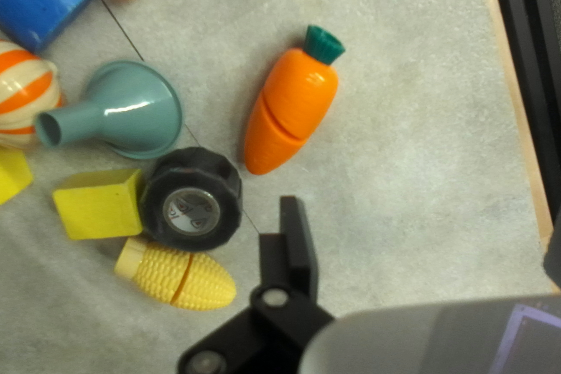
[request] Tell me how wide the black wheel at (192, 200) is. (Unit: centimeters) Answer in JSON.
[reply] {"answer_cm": 5.3}
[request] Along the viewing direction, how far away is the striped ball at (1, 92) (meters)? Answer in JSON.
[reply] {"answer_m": 0.192}
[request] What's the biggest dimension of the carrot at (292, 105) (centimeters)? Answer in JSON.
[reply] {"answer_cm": 8.1}
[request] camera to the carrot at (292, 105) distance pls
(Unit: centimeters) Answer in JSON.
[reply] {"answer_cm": 21.5}
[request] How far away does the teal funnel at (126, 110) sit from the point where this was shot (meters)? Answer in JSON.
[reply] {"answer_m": 0.219}
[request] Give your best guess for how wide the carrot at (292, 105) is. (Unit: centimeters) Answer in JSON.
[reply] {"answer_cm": 3.4}
